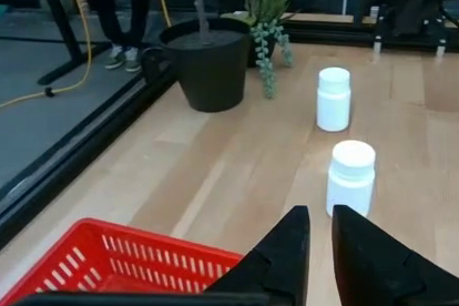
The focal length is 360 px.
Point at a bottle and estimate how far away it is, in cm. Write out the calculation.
Pixel: (352, 172)
Endpoints: (329, 177), (374, 180)
Size in pixels = √((374 - 329)² + (180 - 177)²) = 45 px
Physical size ≈ 3.8 cm
Depth = focal length · physical size / size in pixels = 360 · 3.8 / 45 = 30.4 cm
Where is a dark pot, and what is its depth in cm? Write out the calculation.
Pixel: (208, 63)
Endpoints: (174, 64), (245, 64)
Size in pixels = 245 - 174 = 71 px
Physical size ≈ 8.9 cm
Depth = focal length · physical size / size in pixels = 360 · 8.9 / 71 = 45.1 cm
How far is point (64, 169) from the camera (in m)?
0.382
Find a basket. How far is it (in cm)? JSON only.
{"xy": [108, 257], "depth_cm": 28.3}
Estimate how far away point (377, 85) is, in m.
0.528
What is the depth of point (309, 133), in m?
0.442
